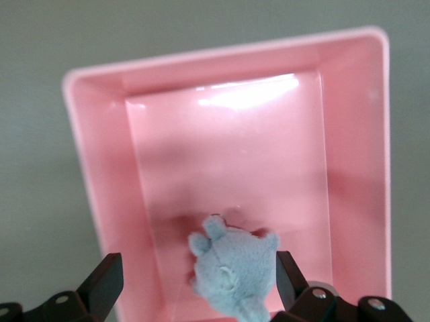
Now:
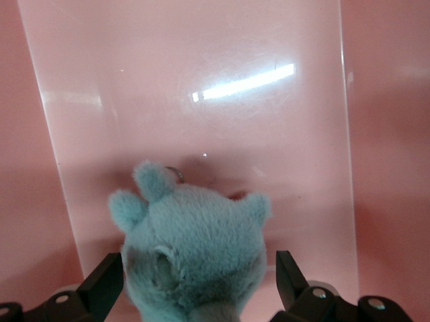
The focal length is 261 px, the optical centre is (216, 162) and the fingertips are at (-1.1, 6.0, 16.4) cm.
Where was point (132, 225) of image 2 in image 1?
[202, 252]
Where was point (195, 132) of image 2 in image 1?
[233, 193]
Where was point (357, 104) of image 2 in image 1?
[331, 172]
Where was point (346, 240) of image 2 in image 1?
[325, 258]
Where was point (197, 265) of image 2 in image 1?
[243, 277]
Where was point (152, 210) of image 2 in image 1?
[214, 245]
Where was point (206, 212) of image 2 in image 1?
[246, 248]
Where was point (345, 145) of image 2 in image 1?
[325, 199]
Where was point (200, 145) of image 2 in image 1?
[236, 201]
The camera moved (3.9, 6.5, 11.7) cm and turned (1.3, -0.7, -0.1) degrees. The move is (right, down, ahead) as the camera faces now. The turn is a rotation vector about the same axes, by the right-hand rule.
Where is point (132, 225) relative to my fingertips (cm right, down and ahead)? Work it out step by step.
In image 1: (202, 252)
Lens distortion: small
Corrected for the turn = (202, 252) rotated by (-1.3, 0.7, 0.1) degrees = (205, 259)
Parallax in x = 205 - 132 = 73 px
Pixels from centre = 205 - 216 = -11 px
Depth = (focal length · move right - pixels from centre · move ahead) / parallax = (261 · 3.9 - (-11) · 11.7) / 73 = (1017.9 - (-128.7)) / 73 = 1146.6 / 73 = 15.7 cm
Right of the camera = (x - centre x) · depth / focal length = (132 - 216) · 15.7 / 261 = -5.1 cm
Down from the camera = (y - centre y) · depth / focal length = (225 - 162) · 15.7 / 261 = 3.8 cm
Offset = (right, down, depth) - fingertips = (-5.1, 3.8, 15.7) - (-1.1, 6.0, 16.4) = (-4.0, -2.2, -0.7) cm
Between the fingers? no
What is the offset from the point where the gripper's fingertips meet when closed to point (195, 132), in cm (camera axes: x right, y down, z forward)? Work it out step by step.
In image 1: (233, 193)
Lens distortion: small
Corrected for the turn = (233, 193) rotated by (-1.3, 0.7, 0.1) degrees = (236, 199)
Parallax in y = 199 - 132 = 67 px
Pixels from centre = 199 - 162 = 37 px
Depth = (focal length · move down - pixels from centre · move ahead) / parallax = (261 · 6.5 - 37 · 11.7) / 67 = (1696.5 - 432.9) / 67 = 1263.6 / 67 = 18.9 cm
Right of the camera = (x - centre x) · depth / focal length = (195 - 216) · 18.9 / 261 = -1.5 cm
Down from the camera = (y - centre y) · depth / focal length = (132 - 162) · 18.9 / 261 = -2.2 cm
Offset = (right, down, depth) - fingertips = (-1.5, -2.2, 18.9) - (-1.1, 6.0, 16.4) = (-0.4, -8.2, 2.5) cm
Between the fingers? no
